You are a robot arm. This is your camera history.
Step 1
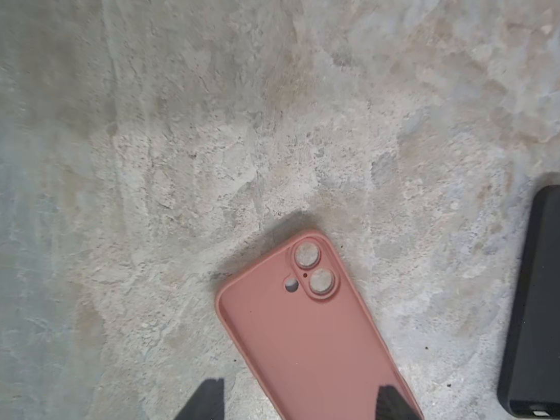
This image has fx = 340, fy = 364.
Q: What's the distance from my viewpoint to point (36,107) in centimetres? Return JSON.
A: {"value_cm": 17.9}
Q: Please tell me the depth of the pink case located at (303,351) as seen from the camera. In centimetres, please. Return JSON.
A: {"value_cm": 21.0}
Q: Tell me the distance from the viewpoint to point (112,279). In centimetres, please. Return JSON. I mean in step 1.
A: {"value_cm": 19.3}
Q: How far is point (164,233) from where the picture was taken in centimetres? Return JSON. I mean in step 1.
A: {"value_cm": 19.3}
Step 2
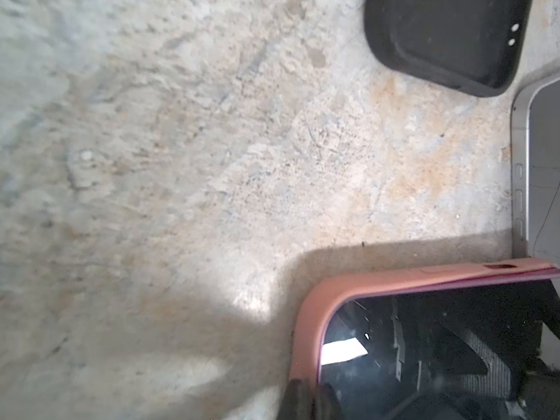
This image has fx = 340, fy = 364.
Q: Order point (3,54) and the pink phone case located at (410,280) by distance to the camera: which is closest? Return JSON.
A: {"value": "point (3,54)"}
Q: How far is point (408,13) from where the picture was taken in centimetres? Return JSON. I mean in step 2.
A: {"value_cm": 10.2}
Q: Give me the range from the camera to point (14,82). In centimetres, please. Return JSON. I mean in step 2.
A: {"value_cm": 6.4}
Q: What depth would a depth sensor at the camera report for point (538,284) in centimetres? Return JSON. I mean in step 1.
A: {"value_cm": 22.3}
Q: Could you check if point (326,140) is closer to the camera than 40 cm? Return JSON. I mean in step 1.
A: {"value": true}
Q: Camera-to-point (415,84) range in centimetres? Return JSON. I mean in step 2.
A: {"value_cm": 11.4}
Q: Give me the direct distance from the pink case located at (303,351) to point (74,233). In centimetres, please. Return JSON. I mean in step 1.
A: {"value_cm": 14.2}
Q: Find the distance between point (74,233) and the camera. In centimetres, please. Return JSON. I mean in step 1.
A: {"value_cm": 18.8}
